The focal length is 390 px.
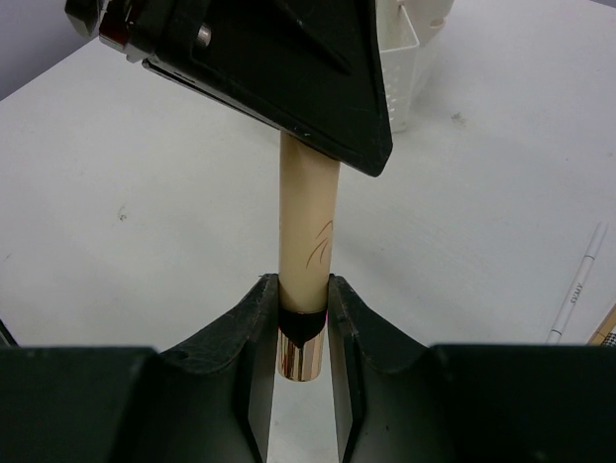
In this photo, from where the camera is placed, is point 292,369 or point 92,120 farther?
point 92,120

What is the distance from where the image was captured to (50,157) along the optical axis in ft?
1.434

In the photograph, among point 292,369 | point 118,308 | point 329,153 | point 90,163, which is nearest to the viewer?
point 329,153

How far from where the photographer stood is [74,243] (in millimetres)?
376

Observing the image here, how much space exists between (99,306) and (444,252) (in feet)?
0.998

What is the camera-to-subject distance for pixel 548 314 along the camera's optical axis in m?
0.299

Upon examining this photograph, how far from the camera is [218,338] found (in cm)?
8.4

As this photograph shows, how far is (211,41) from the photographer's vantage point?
88 mm

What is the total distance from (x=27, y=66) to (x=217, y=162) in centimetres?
36.1

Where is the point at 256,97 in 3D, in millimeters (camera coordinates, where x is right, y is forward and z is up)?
(-13, 96, 33)

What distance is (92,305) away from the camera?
342 mm

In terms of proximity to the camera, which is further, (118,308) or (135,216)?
(135,216)

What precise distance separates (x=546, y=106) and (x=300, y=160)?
1.260 ft

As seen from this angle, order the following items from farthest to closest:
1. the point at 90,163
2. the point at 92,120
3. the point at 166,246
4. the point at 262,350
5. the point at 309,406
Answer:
the point at 92,120 > the point at 90,163 > the point at 166,246 > the point at 309,406 > the point at 262,350

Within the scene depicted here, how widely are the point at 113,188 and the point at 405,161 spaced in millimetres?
302

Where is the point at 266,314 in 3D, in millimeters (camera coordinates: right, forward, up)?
(-11, 103, -22)

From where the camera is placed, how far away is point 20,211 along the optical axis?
15.84 inches

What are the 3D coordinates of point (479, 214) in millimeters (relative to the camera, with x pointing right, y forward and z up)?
(152, 347, 15)

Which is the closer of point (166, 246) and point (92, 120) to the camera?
point (166, 246)

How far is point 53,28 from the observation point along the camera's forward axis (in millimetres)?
535

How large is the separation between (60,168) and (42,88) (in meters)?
0.155

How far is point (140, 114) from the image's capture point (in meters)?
0.455

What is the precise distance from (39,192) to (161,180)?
13.9 centimetres
